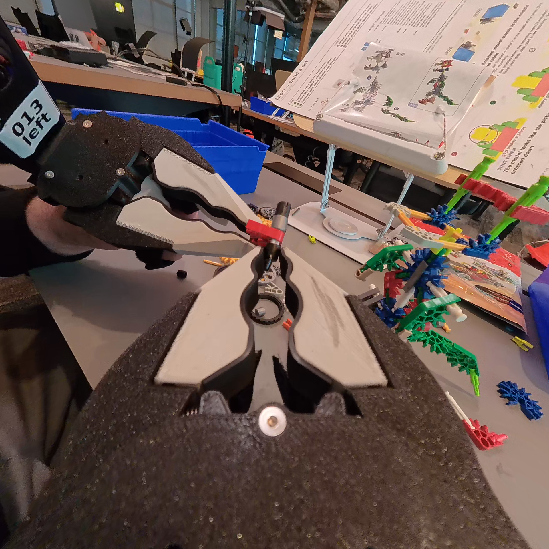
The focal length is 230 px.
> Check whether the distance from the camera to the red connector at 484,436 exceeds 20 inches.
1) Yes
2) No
2
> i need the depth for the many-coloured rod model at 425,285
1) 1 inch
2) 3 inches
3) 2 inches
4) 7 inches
4
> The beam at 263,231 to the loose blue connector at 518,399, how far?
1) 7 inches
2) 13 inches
2
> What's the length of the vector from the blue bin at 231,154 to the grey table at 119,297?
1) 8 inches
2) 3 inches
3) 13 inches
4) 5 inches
3
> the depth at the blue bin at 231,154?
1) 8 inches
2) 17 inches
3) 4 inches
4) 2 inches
2
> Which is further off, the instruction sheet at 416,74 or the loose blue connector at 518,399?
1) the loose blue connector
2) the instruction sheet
2
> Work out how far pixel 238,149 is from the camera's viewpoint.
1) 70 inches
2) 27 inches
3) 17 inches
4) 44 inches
3
